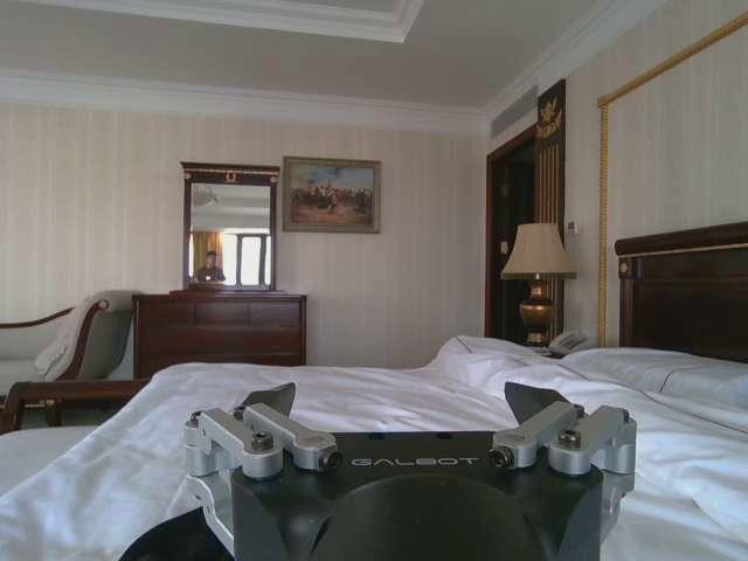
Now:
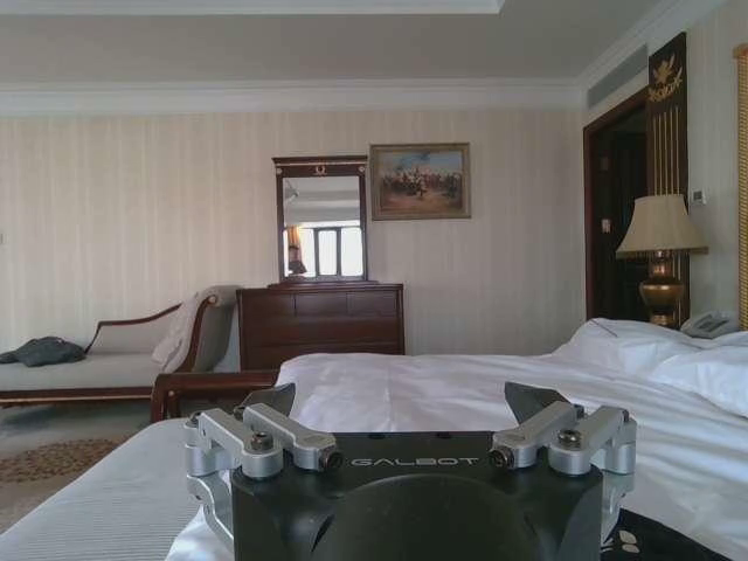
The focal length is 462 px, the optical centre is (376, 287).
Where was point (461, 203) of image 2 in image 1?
[370, 219]
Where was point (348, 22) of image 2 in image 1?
[258, 36]
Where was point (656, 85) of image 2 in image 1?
[542, 123]
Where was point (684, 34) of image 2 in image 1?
[564, 81]
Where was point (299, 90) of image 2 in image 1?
[213, 96]
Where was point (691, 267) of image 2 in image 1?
[565, 289]
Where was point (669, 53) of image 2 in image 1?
[552, 96]
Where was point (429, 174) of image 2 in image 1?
[341, 189]
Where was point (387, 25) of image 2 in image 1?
[297, 42]
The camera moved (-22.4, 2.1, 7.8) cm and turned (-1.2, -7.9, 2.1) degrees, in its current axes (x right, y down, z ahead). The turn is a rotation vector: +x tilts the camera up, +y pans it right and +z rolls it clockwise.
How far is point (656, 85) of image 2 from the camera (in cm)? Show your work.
In image 1: (542, 123)
Lens distortion: small
Corrected for the turn = (542, 123) rotated by (1.2, 7.9, -2.1) degrees = (613, 94)
Disparity in x = 613 - 656 = -43 px
Pixels from centre = 613 - 376 = 237 px
Depth = (focal length * move right - pixels from centre * move ahead) / disparity = (462 * (-22.4) - 237 * 7.8) / (-43) = (-10348.8 - 1848.6) / (-43) = -12197.4 / (-43) = 283.7 cm
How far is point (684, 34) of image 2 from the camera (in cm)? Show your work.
In image 1: (564, 81)
Lens distortion: small
Corrected for the turn = (564, 81) rotated by (1.2, 7.9, -2.1) degrees = (637, 46)
Disparity in x = 637 - 684 = -47 px
Pixels from centre = 637 - 376 = 261 px
Depth = (focal length * move right - pixels from centre * move ahead) / disparity = (462 * (-22.4) - 261 * 7.8) / (-47) = (-10348.8 - 2035.8) / (-47) = -12384.6 / (-47) = 263.5 cm
